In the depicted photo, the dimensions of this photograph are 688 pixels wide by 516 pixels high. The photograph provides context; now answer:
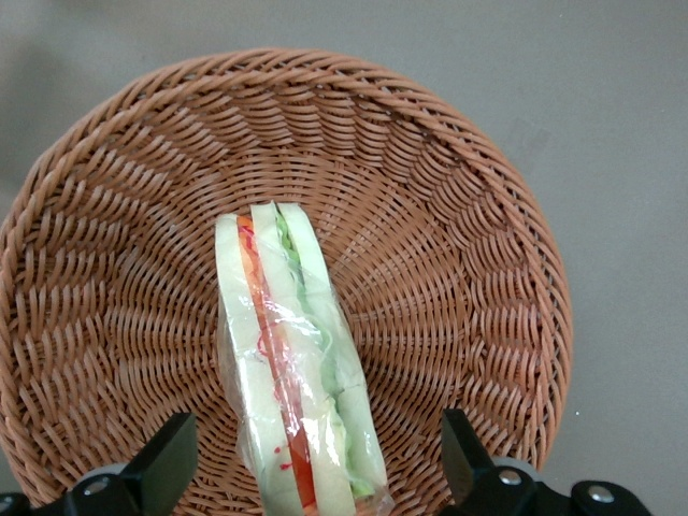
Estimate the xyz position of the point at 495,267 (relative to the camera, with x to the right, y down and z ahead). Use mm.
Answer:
(81, 2, 228)

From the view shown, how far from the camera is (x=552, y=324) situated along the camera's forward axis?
20.5cm

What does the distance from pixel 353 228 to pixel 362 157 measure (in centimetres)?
4.1

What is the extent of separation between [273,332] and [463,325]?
12.9cm

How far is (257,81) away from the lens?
0.192 m

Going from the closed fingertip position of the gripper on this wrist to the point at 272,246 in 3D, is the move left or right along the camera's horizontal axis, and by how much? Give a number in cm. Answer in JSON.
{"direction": "left", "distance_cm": 2.3}

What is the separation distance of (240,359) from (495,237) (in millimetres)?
142

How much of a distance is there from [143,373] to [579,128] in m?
0.305

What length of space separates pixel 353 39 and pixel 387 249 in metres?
0.129

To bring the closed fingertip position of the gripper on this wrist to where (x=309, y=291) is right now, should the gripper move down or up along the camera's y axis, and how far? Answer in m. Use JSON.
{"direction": "up", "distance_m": 0.040}

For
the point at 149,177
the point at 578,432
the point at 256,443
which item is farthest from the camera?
the point at 578,432

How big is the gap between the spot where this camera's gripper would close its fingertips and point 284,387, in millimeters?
15

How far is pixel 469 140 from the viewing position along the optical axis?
0.650 ft

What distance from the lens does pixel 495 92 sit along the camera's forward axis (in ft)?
0.836

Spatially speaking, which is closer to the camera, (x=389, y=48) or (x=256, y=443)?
(x=256, y=443)

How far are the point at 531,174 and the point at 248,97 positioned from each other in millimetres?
174

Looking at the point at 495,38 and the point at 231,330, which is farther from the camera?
the point at 495,38

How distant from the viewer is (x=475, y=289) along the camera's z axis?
0.803 feet

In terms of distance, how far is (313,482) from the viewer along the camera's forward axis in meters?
0.143

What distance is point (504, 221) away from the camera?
8.20 inches

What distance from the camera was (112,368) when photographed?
0.250m

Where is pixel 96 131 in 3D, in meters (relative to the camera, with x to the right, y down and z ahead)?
(-0.117, -0.062, 0.192)

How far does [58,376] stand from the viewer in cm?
22.4

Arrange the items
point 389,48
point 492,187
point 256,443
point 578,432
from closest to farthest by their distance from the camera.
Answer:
point 256,443 < point 492,187 < point 389,48 < point 578,432

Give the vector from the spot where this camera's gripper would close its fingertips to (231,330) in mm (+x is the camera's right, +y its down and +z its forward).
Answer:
(-36, -25, 9)

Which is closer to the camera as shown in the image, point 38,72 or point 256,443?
point 256,443

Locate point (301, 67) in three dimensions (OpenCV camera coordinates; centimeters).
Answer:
(-2.2, -9.3, 19.6)
